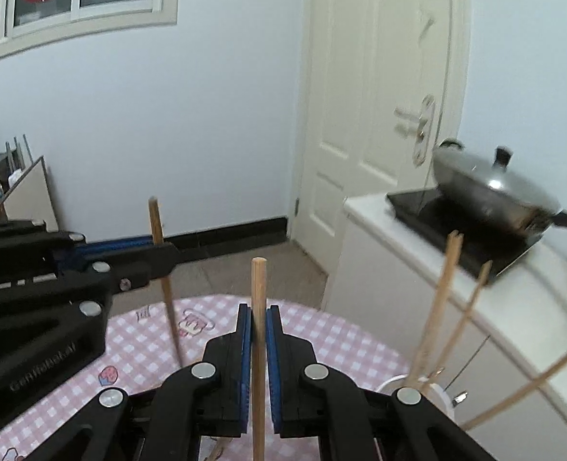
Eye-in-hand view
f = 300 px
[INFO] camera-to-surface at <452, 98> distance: 29.9 inches
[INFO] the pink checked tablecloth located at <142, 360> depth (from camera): 12.7 inches
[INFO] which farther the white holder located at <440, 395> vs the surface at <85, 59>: the surface at <85, 59>
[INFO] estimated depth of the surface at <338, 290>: 27.0 inches
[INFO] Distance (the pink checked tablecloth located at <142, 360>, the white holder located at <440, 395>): 13.4 inches
